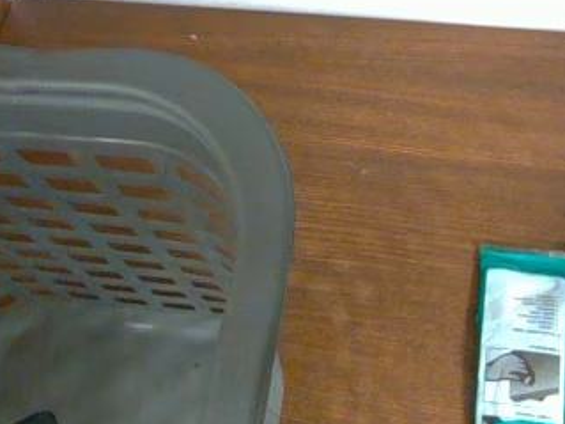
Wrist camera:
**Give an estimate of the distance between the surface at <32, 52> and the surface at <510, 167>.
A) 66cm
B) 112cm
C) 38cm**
C

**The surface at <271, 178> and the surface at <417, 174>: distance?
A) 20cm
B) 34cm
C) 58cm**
B

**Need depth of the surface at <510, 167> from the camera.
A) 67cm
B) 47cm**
B

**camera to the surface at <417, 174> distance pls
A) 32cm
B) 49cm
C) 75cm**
B

